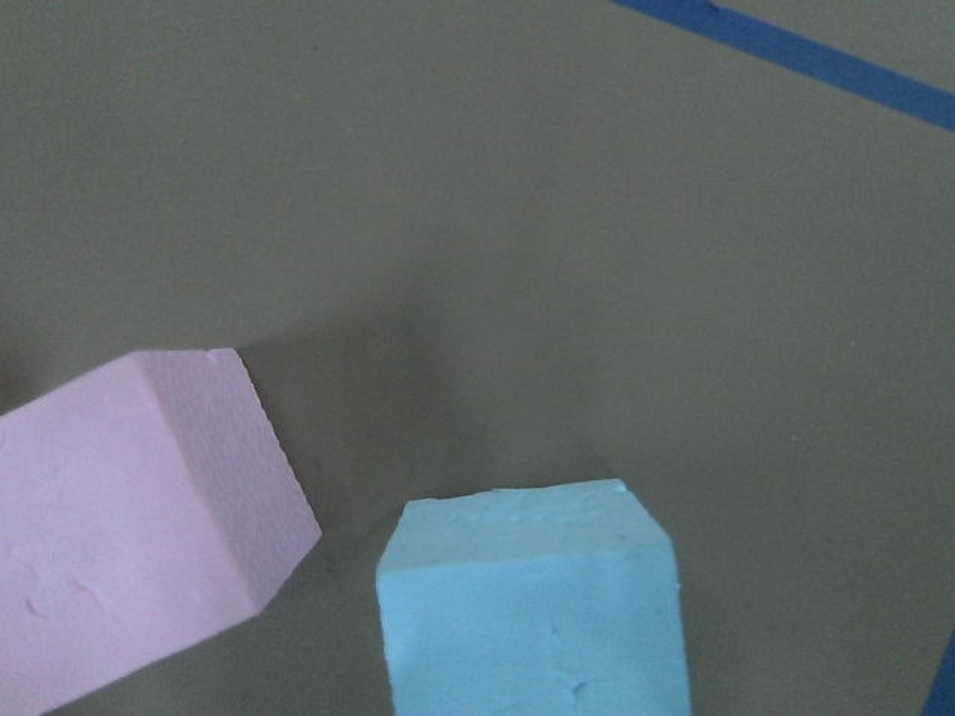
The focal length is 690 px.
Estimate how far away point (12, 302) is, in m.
0.20
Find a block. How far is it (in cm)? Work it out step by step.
Position in the image: (157, 521)
Edges: (54, 391), (173, 650)
Span in pixels = √((173 - 54)² + (650 - 391)²) = 285 px
Physical span ≈ 5.8 cm
Distance = focal length × physical span / span in pixels = 690 × 5.8 / 285 = 14.0 cm
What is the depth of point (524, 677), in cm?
13.7
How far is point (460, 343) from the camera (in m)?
0.20
